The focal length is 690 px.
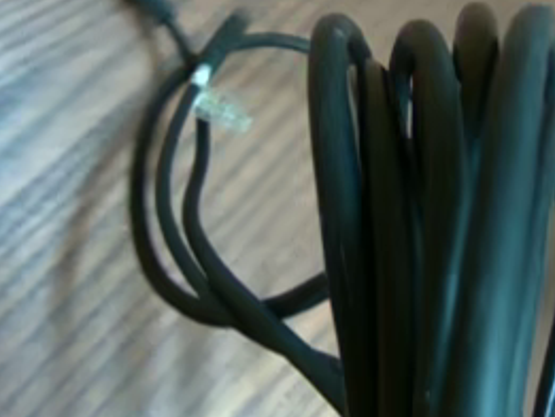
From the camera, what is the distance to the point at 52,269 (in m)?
0.225

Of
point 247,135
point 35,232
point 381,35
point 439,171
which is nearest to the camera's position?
point 439,171

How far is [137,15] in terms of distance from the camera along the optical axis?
24.7 cm

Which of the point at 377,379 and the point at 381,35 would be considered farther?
the point at 381,35

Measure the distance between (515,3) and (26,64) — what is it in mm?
239

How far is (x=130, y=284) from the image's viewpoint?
0.235 meters

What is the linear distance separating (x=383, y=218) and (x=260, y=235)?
18.9cm

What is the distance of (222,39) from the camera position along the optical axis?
260 millimetres

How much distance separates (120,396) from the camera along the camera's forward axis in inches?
9.04

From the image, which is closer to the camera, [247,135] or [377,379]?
[377,379]

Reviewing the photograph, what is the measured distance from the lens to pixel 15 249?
0.221 m

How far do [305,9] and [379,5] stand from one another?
3.9 cm

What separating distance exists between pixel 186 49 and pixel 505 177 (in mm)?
205

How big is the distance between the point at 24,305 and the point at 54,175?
1.54 inches

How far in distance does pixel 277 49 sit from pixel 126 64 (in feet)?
0.191

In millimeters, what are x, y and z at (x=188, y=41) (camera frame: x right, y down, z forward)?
(-30, -59, 255)

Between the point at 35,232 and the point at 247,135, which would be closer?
the point at 35,232

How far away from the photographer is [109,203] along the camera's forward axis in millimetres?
235

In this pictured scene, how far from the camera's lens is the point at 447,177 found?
2.61 inches

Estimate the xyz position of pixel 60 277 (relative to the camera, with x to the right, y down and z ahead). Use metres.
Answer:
(-0.063, 0.020, 0.226)

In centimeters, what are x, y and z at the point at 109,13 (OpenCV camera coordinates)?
(-5.4, -6.4, 24.2)

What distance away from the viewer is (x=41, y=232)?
225 millimetres

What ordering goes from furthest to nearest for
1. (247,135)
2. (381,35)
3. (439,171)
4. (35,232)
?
1. (381,35)
2. (247,135)
3. (35,232)
4. (439,171)
